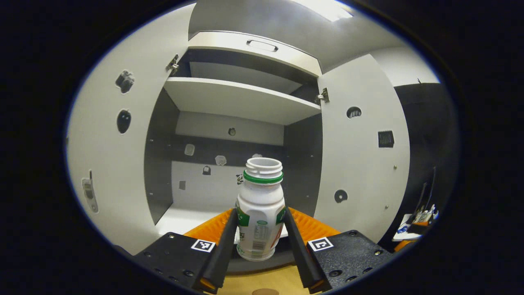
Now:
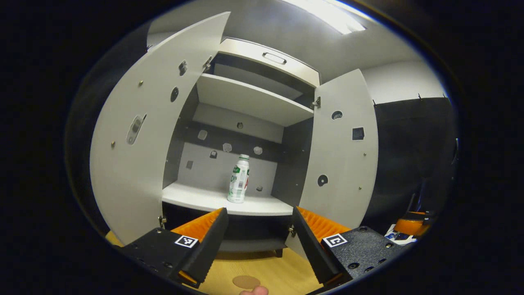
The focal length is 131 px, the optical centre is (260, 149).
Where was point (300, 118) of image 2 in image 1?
[304, 115]
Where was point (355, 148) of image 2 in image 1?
[383, 158]
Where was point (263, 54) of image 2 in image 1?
[248, 42]
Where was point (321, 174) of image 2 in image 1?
[338, 189]
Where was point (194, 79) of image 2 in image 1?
[156, 88]
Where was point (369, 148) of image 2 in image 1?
[400, 159]
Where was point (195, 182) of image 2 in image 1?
[194, 203]
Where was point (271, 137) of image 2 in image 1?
[270, 139]
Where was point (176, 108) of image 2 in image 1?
[137, 135]
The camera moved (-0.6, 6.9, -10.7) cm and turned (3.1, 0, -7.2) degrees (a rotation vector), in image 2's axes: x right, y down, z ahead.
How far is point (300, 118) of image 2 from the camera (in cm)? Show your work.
In image 1: (304, 115)
Lens distortion: too large to triangulate
Depth by eye ≈ 56.5 cm
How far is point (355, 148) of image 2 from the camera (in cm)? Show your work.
In image 1: (383, 158)
Lens distortion: too large to triangulate
Depth by eye ≈ 29.2 cm
